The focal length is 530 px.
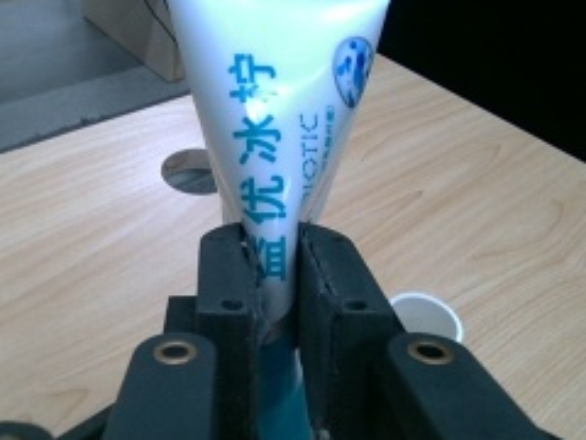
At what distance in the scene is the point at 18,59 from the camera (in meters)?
1.59

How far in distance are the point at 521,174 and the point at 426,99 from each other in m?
0.11

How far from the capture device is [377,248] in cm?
32.3

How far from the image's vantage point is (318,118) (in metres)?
0.10

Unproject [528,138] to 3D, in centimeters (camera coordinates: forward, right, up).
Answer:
(44.4, 18.1, 6.3)

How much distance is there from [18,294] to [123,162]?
0.12 m

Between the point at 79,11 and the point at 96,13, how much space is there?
17.0 cm

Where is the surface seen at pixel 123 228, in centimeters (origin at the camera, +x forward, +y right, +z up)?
(30.1, -10.0, -0.5)

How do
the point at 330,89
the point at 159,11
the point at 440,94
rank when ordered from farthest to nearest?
1. the point at 159,11
2. the point at 440,94
3. the point at 330,89

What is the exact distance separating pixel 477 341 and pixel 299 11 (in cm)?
23.2

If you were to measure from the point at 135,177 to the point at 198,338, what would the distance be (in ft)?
0.92

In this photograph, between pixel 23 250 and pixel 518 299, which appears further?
pixel 518 299

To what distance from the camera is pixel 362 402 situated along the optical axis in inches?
3.20

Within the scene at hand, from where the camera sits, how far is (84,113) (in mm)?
1428

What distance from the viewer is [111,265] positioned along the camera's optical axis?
27.9 centimetres

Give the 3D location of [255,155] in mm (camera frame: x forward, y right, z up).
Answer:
(98, -7, 12)

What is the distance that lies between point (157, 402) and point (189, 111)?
36.4 centimetres

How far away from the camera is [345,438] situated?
3.25 inches

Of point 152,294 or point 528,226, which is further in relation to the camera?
point 528,226

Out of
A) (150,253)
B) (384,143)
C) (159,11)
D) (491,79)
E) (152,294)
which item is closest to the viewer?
(152,294)

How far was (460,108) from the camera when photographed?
1.523ft

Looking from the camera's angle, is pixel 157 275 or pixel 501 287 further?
pixel 501 287

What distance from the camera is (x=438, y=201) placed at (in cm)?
36.6
